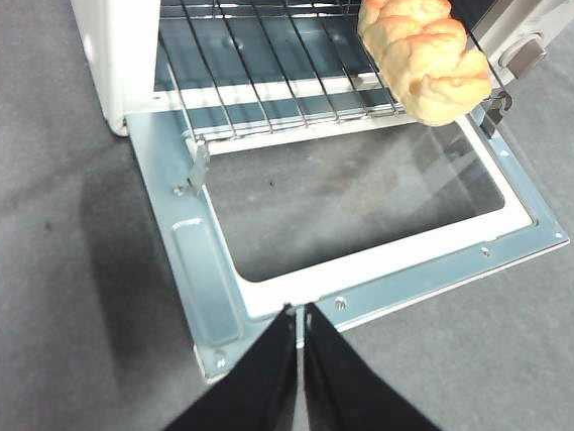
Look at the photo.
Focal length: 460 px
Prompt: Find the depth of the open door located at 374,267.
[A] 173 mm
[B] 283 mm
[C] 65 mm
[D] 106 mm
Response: B

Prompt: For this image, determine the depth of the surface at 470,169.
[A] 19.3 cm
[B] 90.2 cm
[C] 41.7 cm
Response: C

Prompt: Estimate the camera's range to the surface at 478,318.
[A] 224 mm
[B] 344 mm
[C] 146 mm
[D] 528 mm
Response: B

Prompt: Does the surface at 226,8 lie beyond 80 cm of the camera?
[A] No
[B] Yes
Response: A

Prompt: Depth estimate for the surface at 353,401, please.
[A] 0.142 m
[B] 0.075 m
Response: B

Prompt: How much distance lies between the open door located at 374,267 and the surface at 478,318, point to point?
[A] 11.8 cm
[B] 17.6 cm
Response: A

